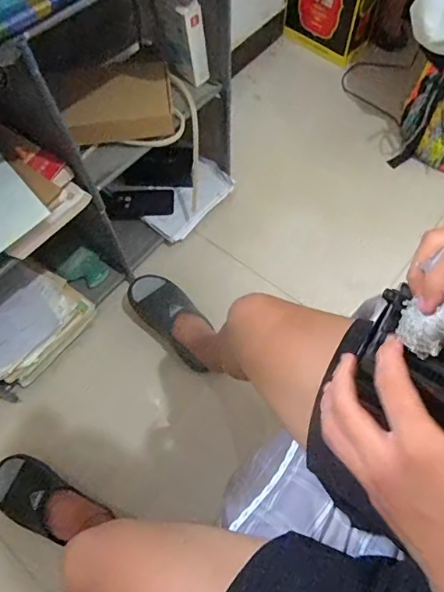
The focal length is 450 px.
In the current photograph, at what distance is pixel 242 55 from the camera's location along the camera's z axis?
154.7 centimetres

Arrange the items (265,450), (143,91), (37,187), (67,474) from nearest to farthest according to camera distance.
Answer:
1. (265,450)
2. (37,187)
3. (143,91)
4. (67,474)

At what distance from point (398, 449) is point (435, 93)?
1099mm

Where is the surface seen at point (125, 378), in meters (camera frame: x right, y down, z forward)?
(-0.231, 0.199, 1.077)

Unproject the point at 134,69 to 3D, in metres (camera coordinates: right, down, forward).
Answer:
(-0.198, -0.512, 1.016)

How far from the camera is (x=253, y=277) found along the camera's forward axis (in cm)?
116.1

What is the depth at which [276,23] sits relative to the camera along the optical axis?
148.7 centimetres

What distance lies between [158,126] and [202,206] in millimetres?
326

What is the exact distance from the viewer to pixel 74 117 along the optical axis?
85.2cm

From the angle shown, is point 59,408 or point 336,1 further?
point 336,1

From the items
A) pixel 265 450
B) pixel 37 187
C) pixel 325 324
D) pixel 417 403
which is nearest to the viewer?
pixel 417 403

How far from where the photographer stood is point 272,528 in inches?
18.68

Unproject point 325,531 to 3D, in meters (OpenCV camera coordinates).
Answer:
(0.106, 0.242, 0.462)

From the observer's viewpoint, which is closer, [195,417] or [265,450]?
[265,450]

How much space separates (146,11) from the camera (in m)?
0.960

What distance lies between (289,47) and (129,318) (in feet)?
3.391

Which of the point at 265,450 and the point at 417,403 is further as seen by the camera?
the point at 265,450

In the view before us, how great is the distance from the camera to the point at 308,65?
1463 millimetres

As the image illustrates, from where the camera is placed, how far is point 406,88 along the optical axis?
4.412ft

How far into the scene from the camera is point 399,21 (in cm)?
142.2

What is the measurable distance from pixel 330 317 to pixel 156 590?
329mm

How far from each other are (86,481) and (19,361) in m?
0.301

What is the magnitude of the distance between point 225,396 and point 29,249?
0.559 metres
